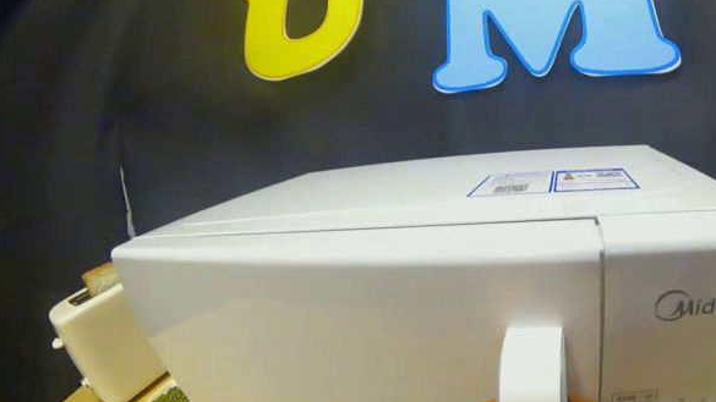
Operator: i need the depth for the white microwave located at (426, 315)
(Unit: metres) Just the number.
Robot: 0.126
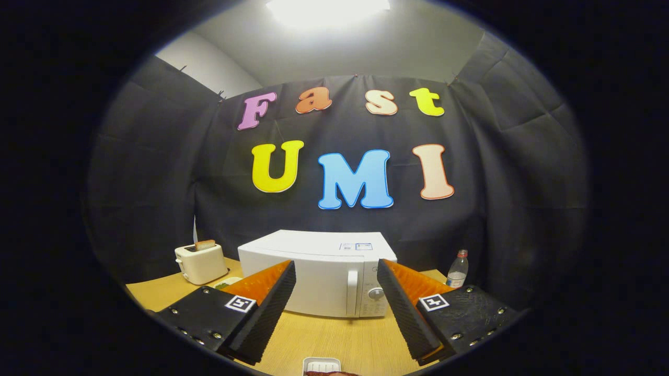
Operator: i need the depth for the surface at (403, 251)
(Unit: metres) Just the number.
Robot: 0.655
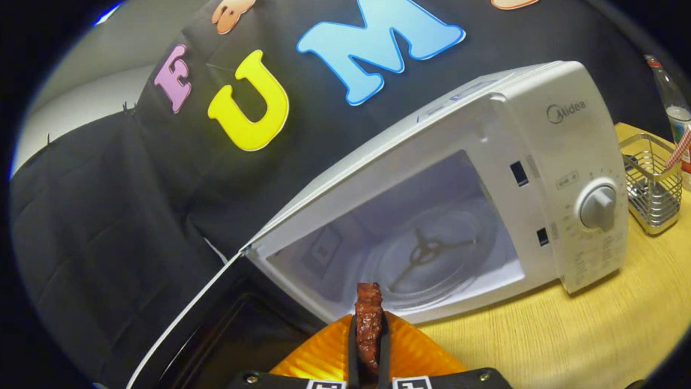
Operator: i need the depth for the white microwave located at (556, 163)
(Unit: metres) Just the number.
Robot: 0.106
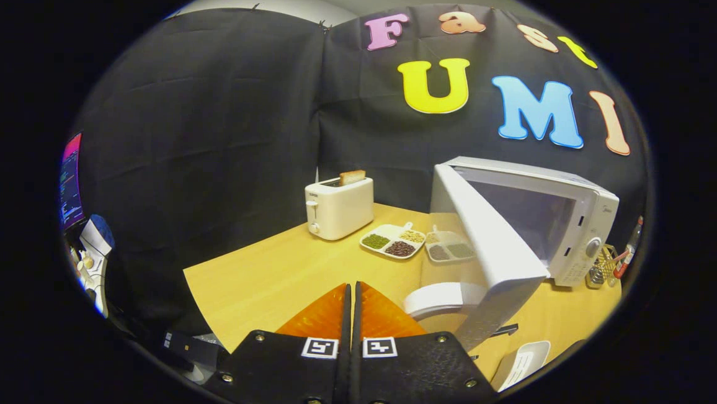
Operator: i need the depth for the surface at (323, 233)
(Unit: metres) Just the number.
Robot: 0.538
